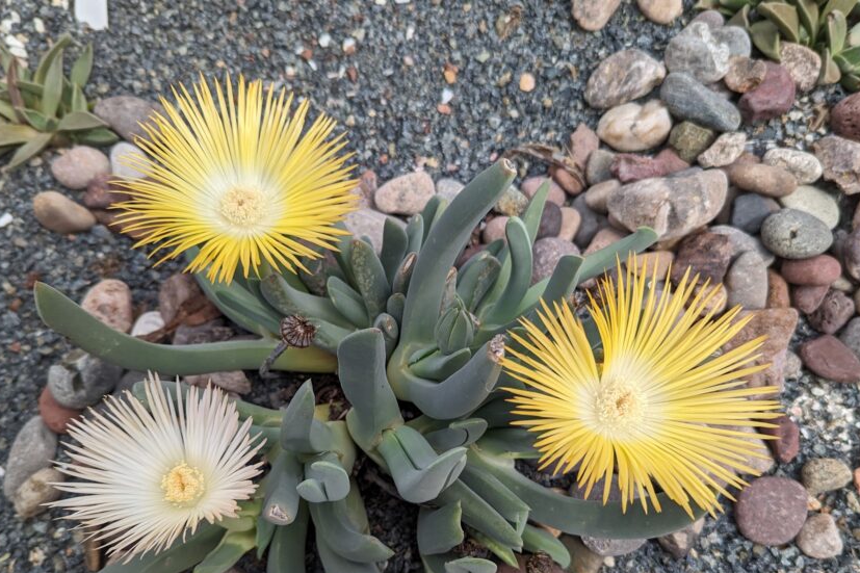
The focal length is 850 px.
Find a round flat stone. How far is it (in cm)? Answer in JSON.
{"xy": [771, 510], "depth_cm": 24.8}
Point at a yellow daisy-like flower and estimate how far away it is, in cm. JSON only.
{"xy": [642, 392], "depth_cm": 18.9}
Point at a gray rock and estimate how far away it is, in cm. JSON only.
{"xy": [28, 453], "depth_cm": 24.0}
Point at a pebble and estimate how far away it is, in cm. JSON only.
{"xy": [670, 204], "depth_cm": 26.4}
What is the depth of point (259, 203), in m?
0.21
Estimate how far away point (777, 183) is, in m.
0.28
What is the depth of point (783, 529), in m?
0.25
